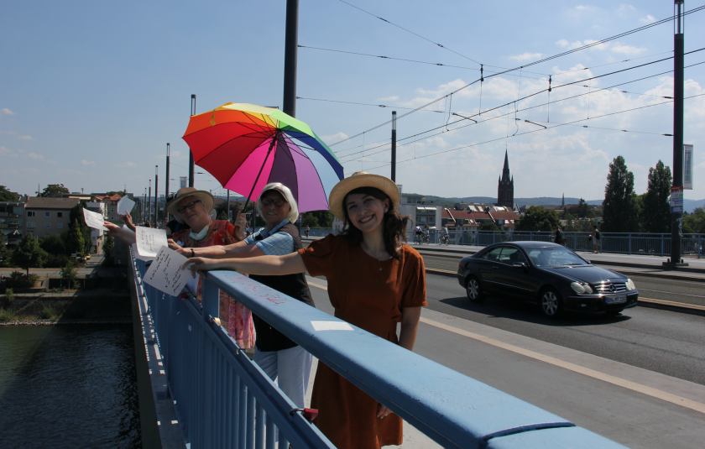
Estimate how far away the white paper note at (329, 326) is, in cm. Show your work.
Edge pixels: (312, 325), (351, 325)
Real size: about 10.0 cm
Apparent size = 351 - 312 = 39 px
Focal length: about 500 px
Depth = focal length * real size / apparent size = 500 * 10.0 / 39 = 128.2 cm
